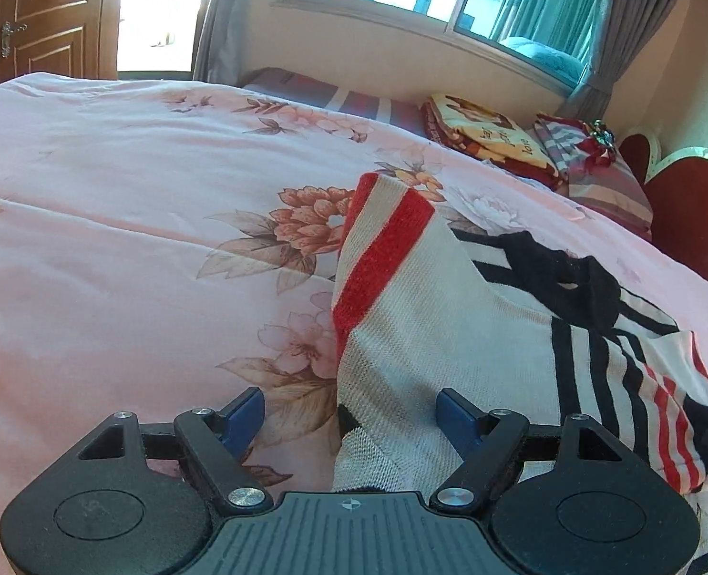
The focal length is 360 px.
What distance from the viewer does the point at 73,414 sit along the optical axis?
0.393 feet

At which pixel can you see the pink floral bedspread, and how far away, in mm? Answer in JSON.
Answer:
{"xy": [128, 193], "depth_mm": 228}

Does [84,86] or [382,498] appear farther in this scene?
[84,86]

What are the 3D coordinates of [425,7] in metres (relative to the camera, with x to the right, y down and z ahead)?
(0.374, -1.472, 1.411)

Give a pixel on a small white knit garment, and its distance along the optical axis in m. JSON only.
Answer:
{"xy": [428, 313], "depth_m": 0.171}

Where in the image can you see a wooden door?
[51, 26]

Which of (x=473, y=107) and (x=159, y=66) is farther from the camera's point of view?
(x=159, y=66)

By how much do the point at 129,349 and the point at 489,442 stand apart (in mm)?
165

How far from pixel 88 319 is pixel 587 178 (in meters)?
1.46

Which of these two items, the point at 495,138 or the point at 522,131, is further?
the point at 522,131

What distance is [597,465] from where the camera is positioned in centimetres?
5.9

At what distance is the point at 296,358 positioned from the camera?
17.6 centimetres

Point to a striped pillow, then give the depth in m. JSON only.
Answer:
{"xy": [604, 179], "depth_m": 1.064}

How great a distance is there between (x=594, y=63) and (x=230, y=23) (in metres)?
1.81

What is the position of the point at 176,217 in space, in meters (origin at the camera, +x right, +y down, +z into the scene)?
(-0.123, -0.051, 0.224)

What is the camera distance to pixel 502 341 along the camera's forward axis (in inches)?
7.49

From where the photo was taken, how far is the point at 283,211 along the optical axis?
0.836 ft

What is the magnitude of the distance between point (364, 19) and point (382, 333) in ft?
5.85

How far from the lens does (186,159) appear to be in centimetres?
27.5

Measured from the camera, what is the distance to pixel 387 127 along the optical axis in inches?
15.76

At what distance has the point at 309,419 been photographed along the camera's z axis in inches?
6.13
